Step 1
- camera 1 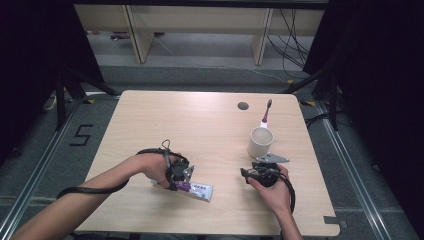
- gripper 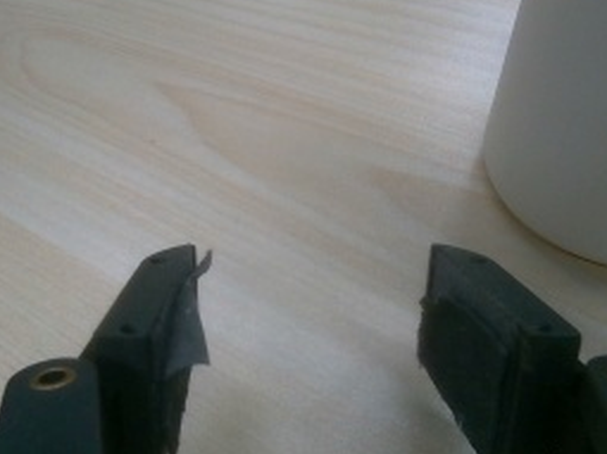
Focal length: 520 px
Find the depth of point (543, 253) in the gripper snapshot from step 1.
13.8 centimetres

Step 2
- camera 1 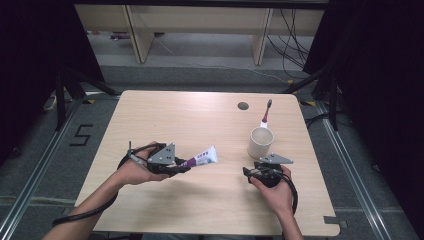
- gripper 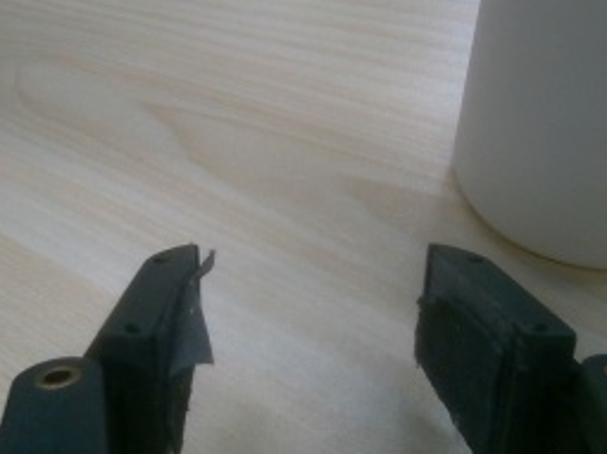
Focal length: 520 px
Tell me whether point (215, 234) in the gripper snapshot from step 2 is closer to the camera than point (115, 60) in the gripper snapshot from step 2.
Yes

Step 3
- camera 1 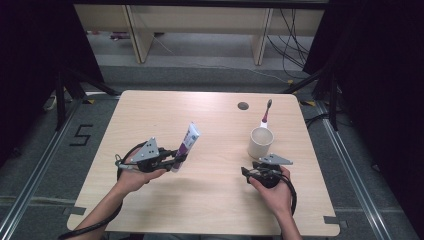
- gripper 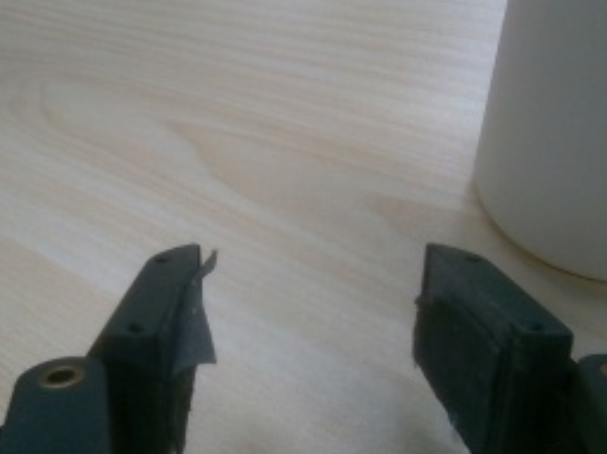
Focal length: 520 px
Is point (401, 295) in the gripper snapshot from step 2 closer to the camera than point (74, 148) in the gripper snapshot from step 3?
Yes

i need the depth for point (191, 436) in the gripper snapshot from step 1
11.6 centimetres

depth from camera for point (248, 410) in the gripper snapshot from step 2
12.4 centimetres

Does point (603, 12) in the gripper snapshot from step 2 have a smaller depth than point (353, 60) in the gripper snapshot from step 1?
Yes

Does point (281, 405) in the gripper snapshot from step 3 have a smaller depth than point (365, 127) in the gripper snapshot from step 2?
Yes

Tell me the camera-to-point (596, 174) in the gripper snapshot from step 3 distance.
11.5 centimetres

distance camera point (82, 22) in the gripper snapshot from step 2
23.0 centimetres

